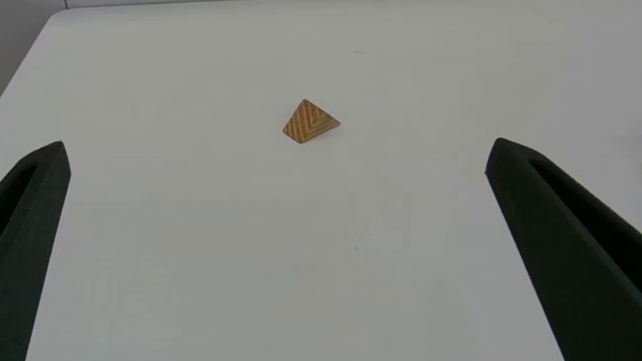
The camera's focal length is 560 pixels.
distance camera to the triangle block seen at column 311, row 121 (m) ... 0.48
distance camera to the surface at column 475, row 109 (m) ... 0.52
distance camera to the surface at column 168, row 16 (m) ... 0.65
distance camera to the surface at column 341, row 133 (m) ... 0.49
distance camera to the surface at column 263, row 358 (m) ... 0.32
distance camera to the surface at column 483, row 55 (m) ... 0.60
